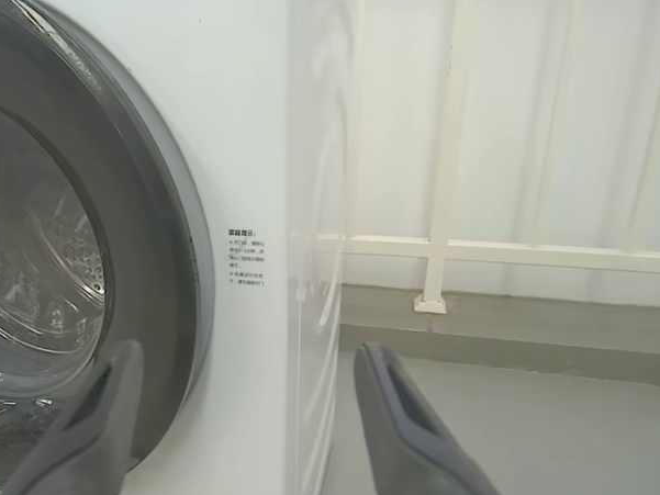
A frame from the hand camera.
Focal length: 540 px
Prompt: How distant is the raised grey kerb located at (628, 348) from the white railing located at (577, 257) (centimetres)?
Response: 23 cm

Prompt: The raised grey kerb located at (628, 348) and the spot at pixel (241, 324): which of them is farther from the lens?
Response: The raised grey kerb located at (628, 348)

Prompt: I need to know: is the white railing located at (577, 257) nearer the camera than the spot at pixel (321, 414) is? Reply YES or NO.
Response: NO

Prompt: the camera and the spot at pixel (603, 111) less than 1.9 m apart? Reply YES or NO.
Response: YES

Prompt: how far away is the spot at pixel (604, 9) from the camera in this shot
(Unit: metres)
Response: 1.24 m

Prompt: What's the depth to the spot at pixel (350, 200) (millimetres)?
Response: 1417 mm

